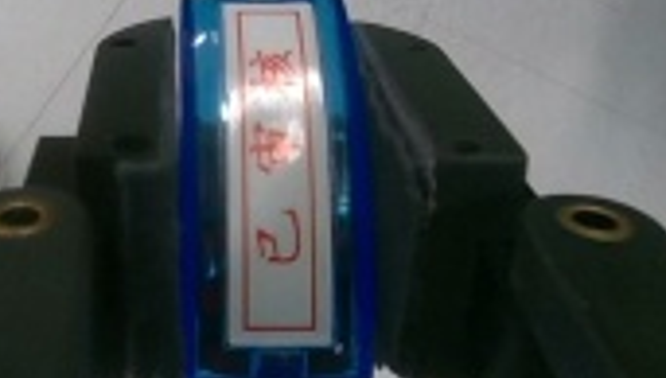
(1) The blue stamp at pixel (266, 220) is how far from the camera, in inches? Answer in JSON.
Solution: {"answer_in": 3.3}
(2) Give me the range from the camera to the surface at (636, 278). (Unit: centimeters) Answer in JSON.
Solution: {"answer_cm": 7.5}
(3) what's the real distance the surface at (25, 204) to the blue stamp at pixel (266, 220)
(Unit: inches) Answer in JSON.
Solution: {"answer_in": 0.9}
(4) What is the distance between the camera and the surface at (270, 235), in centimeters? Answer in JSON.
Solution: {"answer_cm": 8.3}
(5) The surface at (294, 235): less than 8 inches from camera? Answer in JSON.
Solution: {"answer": true}
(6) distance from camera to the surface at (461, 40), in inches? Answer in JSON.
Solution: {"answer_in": 11.9}
